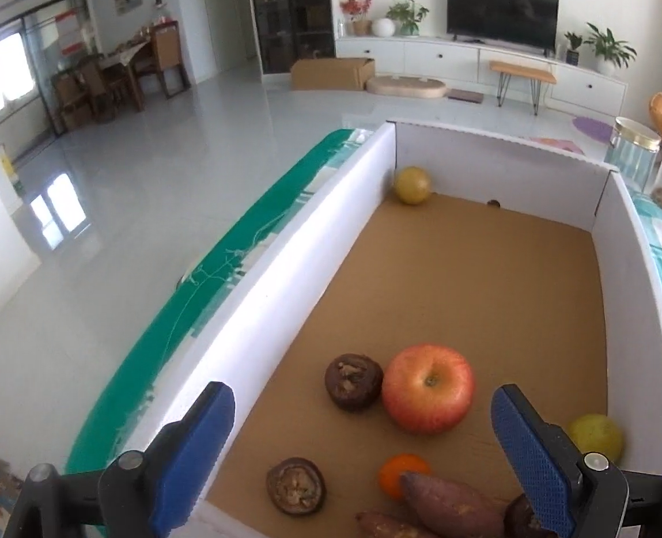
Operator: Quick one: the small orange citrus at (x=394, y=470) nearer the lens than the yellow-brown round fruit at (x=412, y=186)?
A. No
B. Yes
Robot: B. Yes
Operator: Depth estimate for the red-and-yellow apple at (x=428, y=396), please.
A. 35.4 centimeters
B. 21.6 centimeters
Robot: B. 21.6 centimeters
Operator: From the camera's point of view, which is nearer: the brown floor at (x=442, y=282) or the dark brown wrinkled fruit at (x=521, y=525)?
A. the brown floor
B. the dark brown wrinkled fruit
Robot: B. the dark brown wrinkled fruit
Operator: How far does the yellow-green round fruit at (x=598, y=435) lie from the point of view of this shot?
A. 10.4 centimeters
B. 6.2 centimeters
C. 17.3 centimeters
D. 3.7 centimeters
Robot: C. 17.3 centimeters
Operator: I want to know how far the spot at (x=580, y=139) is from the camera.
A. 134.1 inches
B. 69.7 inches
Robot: B. 69.7 inches
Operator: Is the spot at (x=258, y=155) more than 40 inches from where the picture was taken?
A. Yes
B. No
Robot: A. Yes
